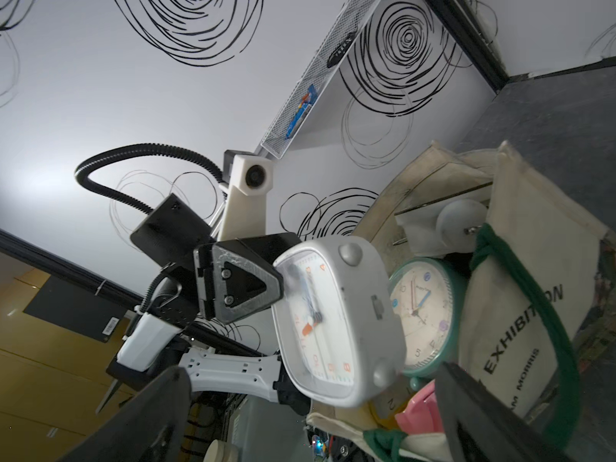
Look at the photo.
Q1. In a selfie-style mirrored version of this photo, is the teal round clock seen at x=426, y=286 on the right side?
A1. no

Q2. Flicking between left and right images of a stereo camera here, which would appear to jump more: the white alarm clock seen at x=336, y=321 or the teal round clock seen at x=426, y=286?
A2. the white alarm clock

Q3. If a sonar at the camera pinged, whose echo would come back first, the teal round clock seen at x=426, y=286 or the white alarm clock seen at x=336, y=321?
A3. the white alarm clock

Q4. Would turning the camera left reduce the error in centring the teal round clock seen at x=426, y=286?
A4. no

